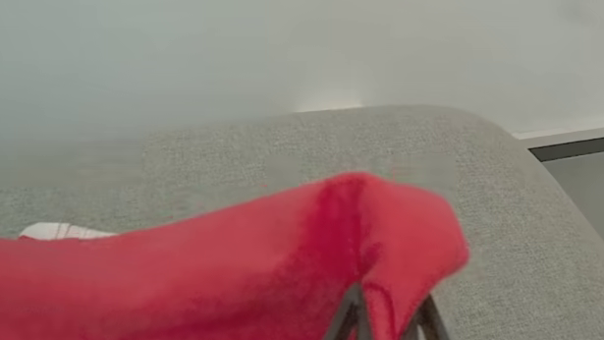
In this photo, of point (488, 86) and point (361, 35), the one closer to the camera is point (361, 35).
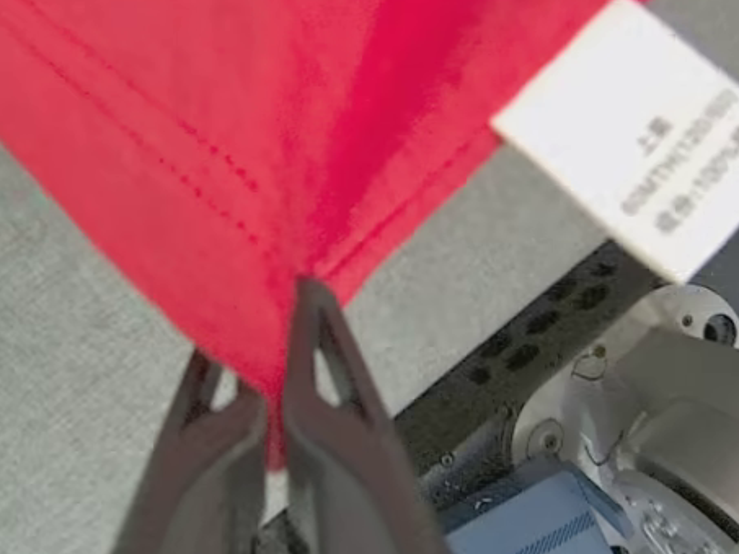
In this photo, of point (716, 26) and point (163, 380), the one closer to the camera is point (163, 380).
